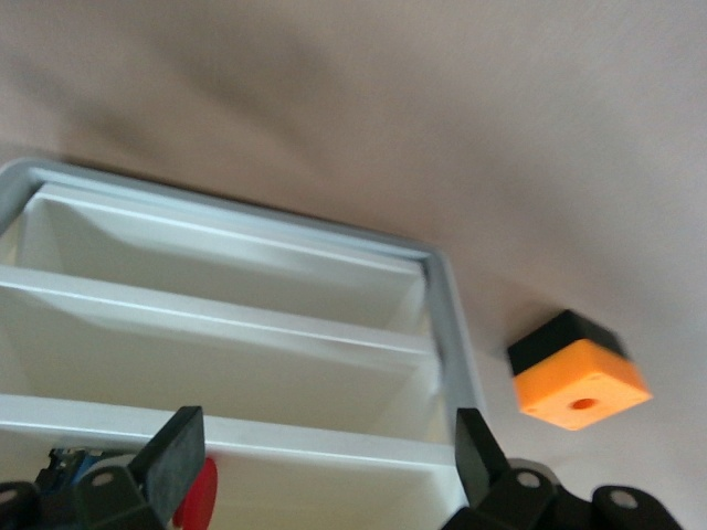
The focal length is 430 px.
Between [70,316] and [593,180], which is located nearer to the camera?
[70,316]

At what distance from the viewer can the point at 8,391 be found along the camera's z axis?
0.828 feet

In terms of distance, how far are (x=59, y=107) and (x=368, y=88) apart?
0.179m

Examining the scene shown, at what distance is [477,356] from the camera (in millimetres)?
421

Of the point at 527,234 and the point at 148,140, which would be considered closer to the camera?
the point at 148,140

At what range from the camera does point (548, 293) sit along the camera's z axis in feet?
1.160

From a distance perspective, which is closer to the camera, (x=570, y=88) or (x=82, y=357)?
(x=570, y=88)

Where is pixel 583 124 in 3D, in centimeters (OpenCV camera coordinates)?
(13.3, -8.5, 24.8)

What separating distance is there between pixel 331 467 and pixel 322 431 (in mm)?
21

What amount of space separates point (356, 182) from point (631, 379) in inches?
10.97

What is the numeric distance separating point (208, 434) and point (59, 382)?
6.22 inches

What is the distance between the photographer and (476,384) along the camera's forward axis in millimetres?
246

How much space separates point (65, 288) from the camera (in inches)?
8.41

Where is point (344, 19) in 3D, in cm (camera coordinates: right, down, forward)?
(-0.6, -12.5, 21.1)

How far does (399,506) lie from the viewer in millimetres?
246

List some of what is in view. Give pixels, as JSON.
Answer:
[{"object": "red button", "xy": [197, 497]}]

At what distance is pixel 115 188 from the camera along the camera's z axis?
0.862ft

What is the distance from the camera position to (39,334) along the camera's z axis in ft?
0.771
